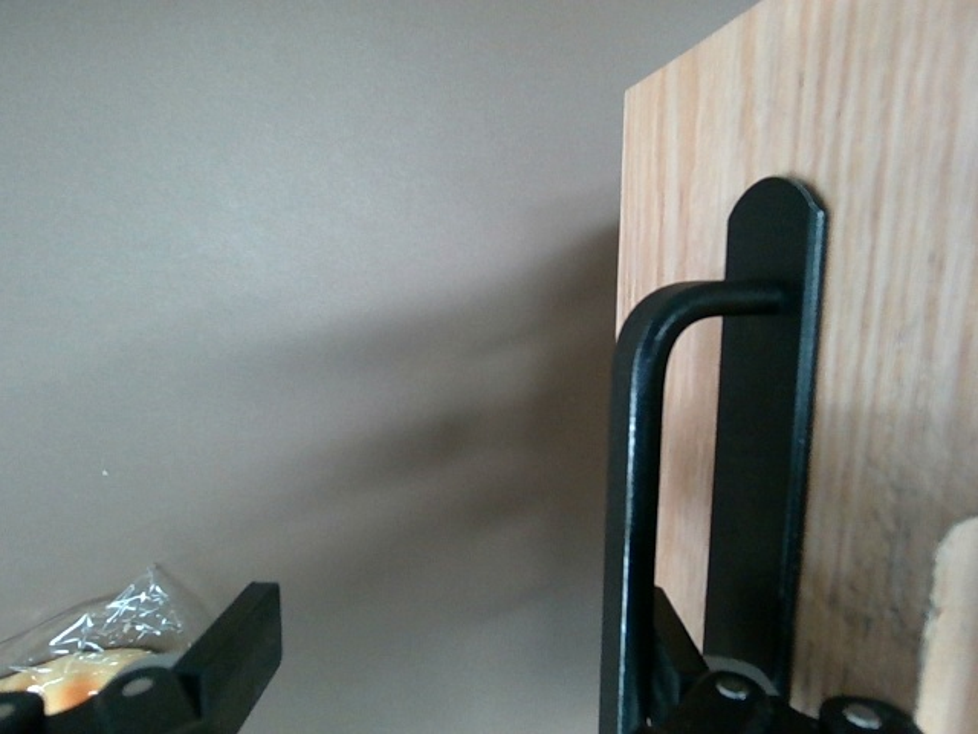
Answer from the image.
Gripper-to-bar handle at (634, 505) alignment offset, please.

Correction is 40 mm right and 33 mm up.

